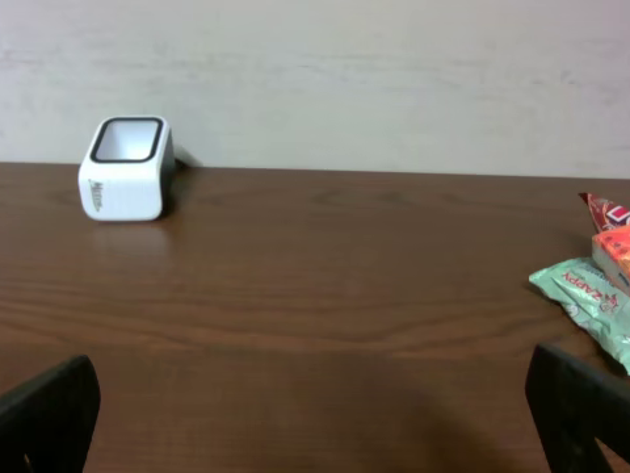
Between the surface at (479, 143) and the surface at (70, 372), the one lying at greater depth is the surface at (479, 143).
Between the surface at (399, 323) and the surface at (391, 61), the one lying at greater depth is the surface at (391, 61).
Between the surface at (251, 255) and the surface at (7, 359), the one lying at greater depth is the surface at (251, 255).
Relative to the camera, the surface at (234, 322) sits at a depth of 0.344 m.
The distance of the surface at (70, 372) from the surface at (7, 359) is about 0.287 m.
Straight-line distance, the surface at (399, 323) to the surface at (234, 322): 0.134 m.
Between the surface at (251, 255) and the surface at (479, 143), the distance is 0.369 m.
